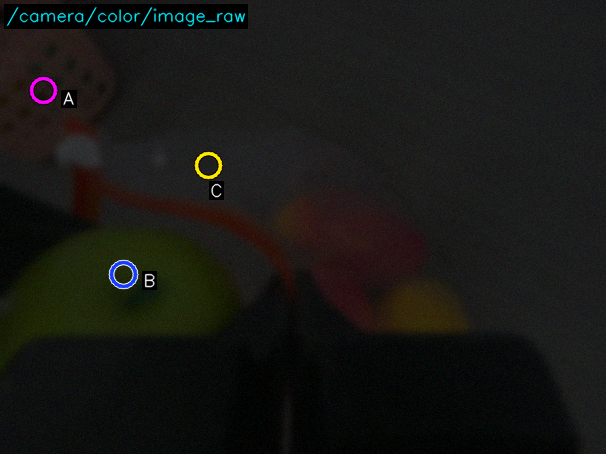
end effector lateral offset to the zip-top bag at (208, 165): 9.1 centimeters left
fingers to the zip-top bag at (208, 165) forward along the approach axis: 21.9 centimeters
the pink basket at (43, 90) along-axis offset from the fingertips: 25.0 centimeters
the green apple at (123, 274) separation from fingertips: 6.6 centimeters
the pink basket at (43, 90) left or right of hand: left
